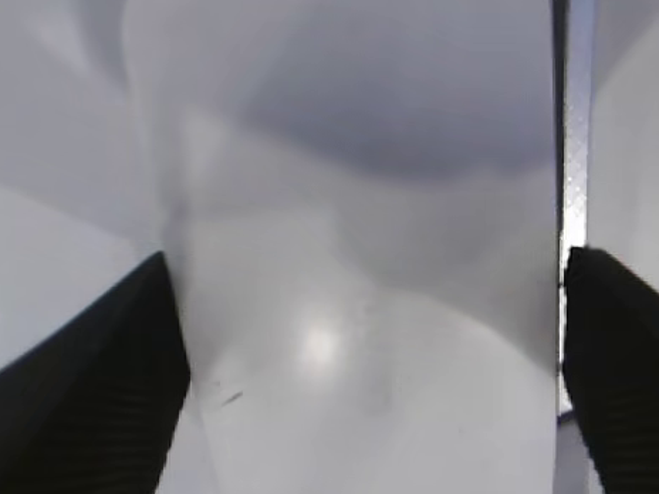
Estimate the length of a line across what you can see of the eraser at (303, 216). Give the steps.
Real size: about 6.2 cm
Endpoints: (167, 221), (554, 208)
Size in pixels = sqrt((554 - 167)^2 + (221 - 208)^2) = 387 px
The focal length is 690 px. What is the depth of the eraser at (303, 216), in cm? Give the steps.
Depth = focal length * real size / size in pixels = 690 * 6.2 / 387 = 11.1 cm
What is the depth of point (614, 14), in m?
0.140
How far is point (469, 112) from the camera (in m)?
0.108
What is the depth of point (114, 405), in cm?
9.1
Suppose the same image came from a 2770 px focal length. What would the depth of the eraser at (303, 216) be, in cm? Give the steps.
Depth = focal length * real size / size in pixels = 2770 * 6.2 / 387 = 44.4 cm
